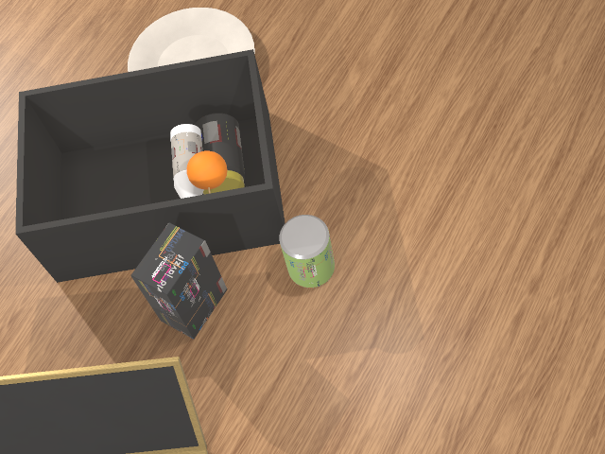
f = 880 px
A gripper closing on the can at (307, 251) needs an opening of about 0.07 m.
The camera is separated from the box at (181, 280) by 1.23 m.
